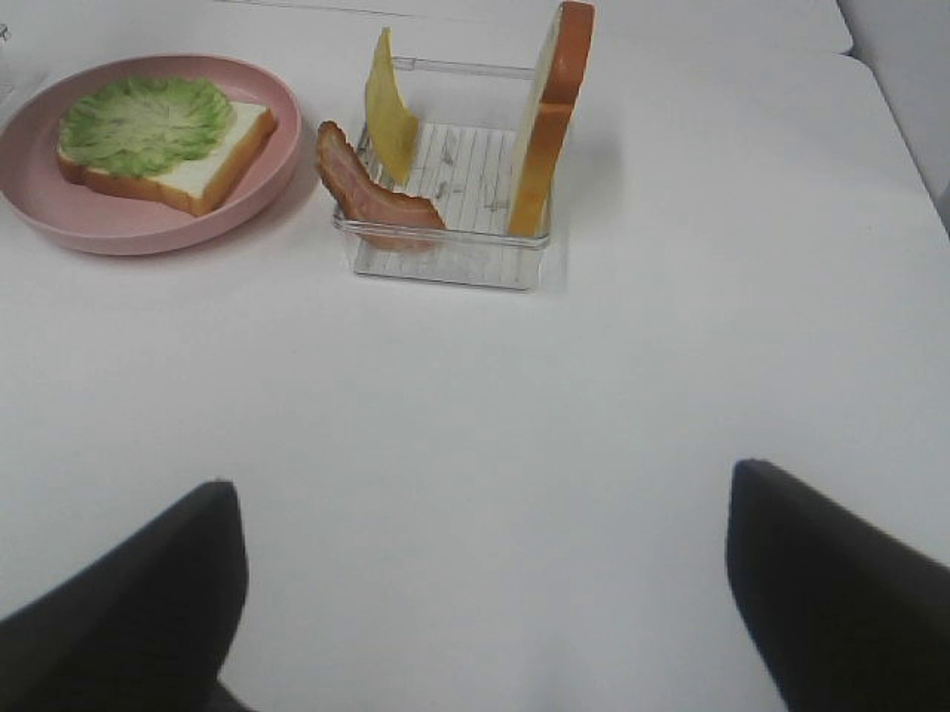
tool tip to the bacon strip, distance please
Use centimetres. 37.5 cm.
